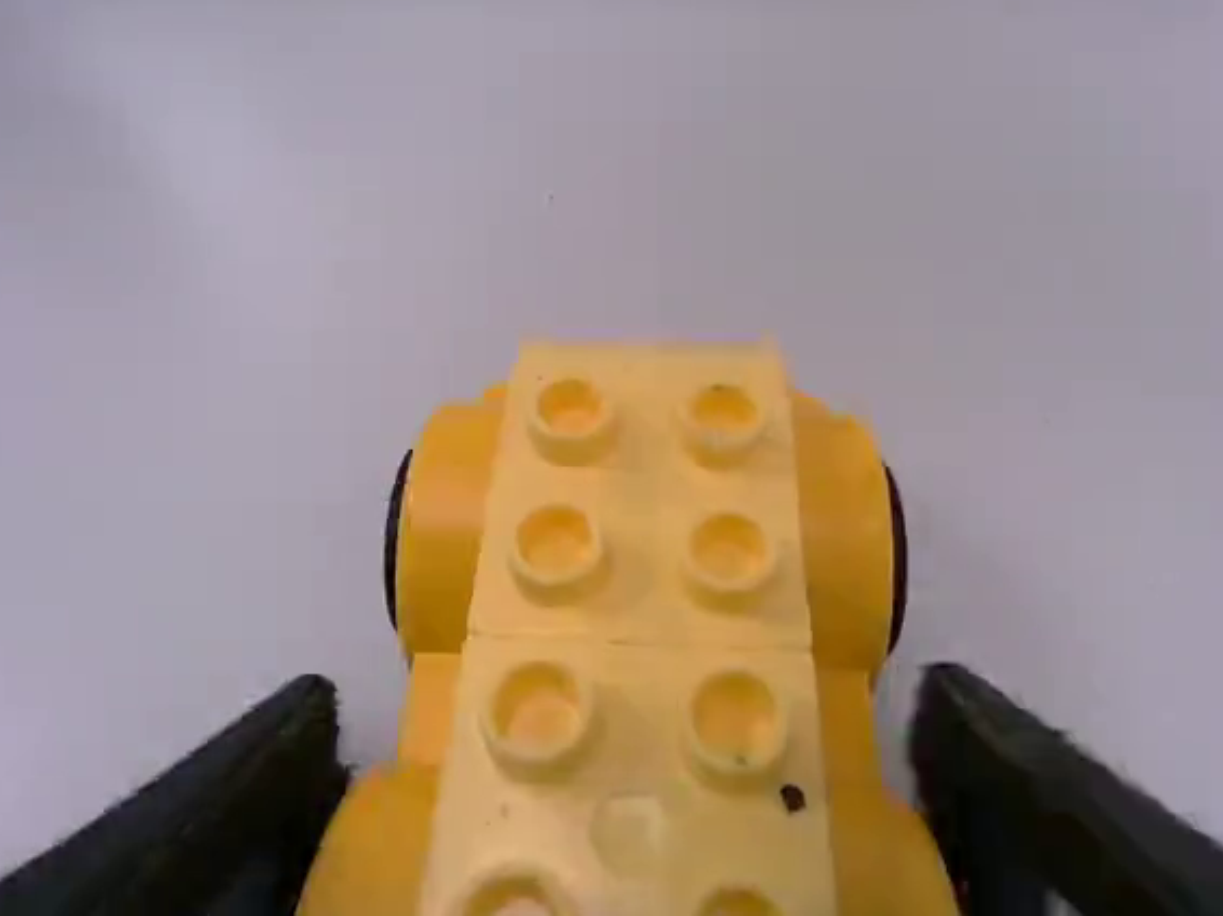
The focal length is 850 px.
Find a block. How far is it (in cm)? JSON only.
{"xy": [625, 780], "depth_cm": 6.6}
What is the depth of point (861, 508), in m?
0.092
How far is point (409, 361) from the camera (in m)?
0.152
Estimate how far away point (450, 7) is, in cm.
23.8
